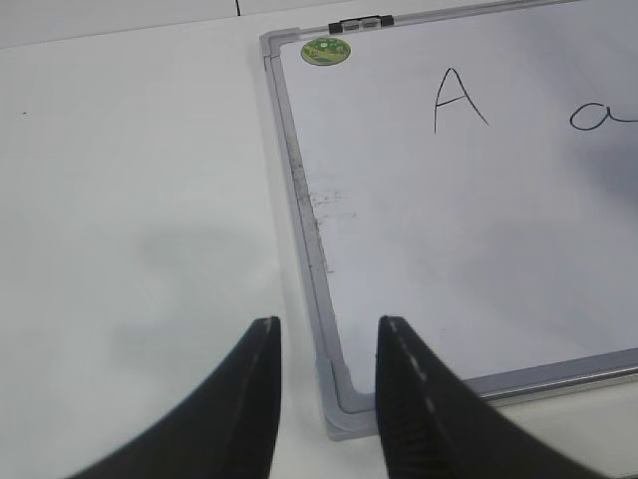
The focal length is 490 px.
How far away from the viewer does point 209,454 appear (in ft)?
0.215

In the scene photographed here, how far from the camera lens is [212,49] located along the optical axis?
592 mm

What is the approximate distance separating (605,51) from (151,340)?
536 mm

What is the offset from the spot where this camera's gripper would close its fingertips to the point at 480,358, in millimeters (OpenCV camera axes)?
(106, 58, 208)

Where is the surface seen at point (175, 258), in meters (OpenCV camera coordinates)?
(-0.116, 0.029, 0.397)

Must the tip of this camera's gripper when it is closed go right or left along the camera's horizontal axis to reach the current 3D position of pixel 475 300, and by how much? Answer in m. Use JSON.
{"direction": "right", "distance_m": 0.110}

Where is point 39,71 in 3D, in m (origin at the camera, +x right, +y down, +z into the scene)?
(-0.325, -0.177, 0.576)

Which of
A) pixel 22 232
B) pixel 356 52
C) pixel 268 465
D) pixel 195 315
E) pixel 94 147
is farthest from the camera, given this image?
pixel 356 52

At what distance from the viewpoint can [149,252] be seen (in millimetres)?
401

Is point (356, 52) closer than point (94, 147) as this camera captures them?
No

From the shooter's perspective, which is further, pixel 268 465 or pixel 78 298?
pixel 78 298

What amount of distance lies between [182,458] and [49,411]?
315 millimetres

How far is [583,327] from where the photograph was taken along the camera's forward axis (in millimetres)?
340

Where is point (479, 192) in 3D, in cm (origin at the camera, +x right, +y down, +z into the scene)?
(13.7, -2.7, 42.0)

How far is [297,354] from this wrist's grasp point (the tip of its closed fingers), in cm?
22.9

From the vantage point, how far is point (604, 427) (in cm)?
30.4

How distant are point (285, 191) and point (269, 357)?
346mm

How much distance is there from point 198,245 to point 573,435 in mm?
296

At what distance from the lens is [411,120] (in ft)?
1.578

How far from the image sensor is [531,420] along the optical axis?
30.8 centimetres

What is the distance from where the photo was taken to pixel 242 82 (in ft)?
1.791

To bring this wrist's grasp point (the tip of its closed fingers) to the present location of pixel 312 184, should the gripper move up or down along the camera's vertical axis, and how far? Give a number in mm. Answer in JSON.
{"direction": "up", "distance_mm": 67}

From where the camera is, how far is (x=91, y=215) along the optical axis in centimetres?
43.0

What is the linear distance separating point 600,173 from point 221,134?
0.350 meters

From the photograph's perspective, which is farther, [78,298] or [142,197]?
[142,197]

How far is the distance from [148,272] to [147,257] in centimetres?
1.5

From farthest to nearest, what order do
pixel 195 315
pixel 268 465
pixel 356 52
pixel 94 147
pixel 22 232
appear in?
pixel 356 52
pixel 94 147
pixel 22 232
pixel 195 315
pixel 268 465
